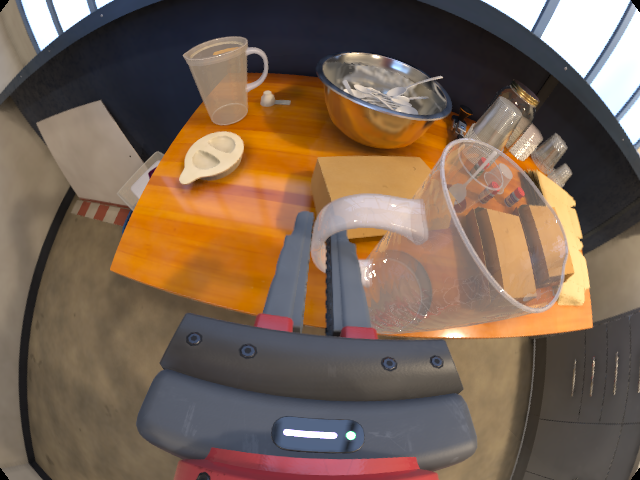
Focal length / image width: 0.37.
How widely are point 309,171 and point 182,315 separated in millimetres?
960

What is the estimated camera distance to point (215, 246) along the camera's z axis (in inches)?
12.39

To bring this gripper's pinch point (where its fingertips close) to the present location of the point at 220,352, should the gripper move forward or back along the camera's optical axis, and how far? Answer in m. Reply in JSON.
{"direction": "back", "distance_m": 0.117}

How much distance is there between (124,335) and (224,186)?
3.716 feet

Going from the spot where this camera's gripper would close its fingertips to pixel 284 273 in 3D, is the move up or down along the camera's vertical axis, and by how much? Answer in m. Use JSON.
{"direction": "down", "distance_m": 0.026}

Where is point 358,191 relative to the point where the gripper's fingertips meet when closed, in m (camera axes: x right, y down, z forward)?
(0.046, -0.047, 0.110)

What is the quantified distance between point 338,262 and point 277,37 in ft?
1.991

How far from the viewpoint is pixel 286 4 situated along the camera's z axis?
0.341 meters

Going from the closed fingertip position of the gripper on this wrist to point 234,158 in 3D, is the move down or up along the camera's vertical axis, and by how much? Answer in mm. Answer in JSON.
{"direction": "up", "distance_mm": 122}

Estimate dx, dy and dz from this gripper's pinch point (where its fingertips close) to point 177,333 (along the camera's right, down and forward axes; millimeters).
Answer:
(-39, 37, -115)

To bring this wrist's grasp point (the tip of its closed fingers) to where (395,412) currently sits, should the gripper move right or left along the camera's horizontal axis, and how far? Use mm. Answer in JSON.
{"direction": "right", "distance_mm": 17}

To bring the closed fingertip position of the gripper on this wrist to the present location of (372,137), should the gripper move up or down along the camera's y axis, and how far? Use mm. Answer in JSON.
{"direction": "up", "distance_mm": 161}

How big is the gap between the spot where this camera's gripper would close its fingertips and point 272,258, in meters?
0.165

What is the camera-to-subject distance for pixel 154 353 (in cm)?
84.3

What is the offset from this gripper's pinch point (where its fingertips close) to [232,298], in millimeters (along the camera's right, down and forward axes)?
(-114, 88, 120)

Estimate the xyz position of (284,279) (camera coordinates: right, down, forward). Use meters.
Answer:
(-0.015, 0.016, 0.096)

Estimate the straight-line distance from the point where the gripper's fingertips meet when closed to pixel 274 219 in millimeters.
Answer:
185

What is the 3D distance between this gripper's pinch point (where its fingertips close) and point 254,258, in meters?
0.174

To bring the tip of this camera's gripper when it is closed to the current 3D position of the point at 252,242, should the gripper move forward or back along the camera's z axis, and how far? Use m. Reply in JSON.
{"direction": "forward", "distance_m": 0.154}

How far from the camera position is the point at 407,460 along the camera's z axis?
0.096 ft
